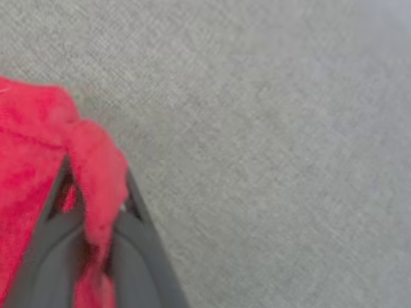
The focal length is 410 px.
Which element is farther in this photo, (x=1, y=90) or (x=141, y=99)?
(x=141, y=99)

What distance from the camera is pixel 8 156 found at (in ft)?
0.515

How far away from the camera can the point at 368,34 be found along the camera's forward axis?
285mm

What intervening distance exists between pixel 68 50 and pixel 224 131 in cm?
9.2

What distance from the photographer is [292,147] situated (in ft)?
0.801

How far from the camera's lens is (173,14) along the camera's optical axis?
0.718 ft

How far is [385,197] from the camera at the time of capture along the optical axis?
10.69 inches

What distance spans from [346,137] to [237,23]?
0.299 ft

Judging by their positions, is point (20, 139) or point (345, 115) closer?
point (20, 139)

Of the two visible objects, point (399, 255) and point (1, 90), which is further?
point (399, 255)

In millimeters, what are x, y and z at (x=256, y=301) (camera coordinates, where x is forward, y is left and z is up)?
(226, -24, -76)

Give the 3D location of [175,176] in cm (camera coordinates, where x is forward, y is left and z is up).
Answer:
(21.0, 1.5, -1.1)

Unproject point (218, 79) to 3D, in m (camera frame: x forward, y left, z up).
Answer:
(0.227, -0.006, 0.040)

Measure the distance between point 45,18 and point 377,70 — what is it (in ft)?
0.669

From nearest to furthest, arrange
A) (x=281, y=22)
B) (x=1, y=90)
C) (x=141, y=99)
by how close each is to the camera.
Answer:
(x=1, y=90) → (x=141, y=99) → (x=281, y=22)

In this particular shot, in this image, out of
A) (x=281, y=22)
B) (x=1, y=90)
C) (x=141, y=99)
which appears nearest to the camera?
(x=1, y=90)

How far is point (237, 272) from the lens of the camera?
0.727 feet

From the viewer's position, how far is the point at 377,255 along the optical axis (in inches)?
10.41

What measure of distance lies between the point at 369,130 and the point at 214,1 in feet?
0.393

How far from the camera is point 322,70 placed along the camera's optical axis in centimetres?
26.2

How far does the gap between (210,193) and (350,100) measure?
10.8 centimetres

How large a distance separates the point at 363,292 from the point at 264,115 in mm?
113

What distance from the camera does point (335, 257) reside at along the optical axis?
0.821ft
